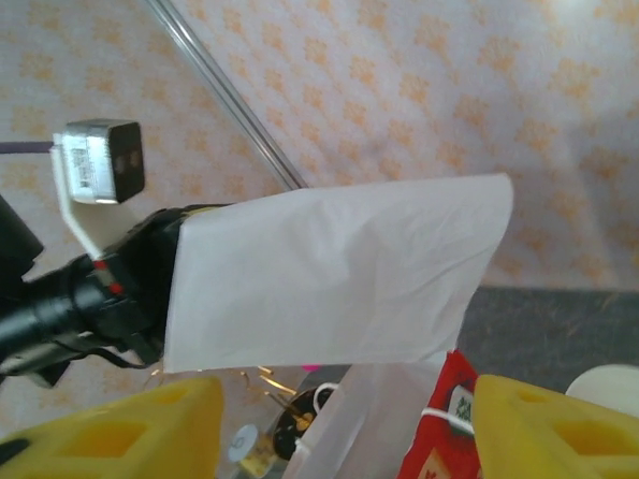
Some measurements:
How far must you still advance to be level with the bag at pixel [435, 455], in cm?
16.3 centimeters

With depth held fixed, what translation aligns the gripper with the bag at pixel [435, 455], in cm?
right 7.2 centimeters / down 24.2 centimeters

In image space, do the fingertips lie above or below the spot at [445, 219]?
below

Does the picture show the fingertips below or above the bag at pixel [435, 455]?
above

